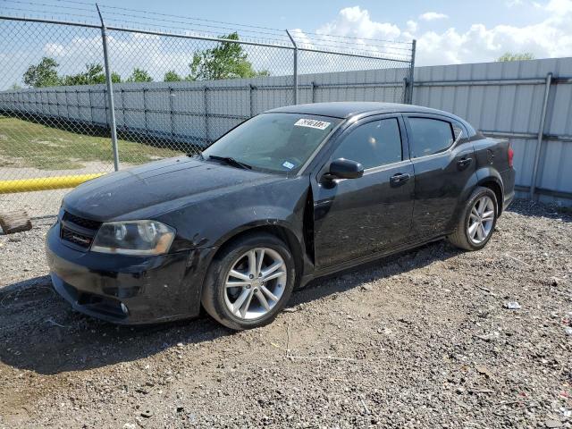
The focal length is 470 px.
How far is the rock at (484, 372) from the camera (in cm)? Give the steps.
Opposite edges: (474, 367), (492, 374)
Real size ≈ 12.2 cm
Size in the image = √((492 − 474)² + (374 − 367)²) = 19 px
Distance = focal length × real size ÷ size in the image = 470 × 12.2 ÷ 19 = 301.8 cm
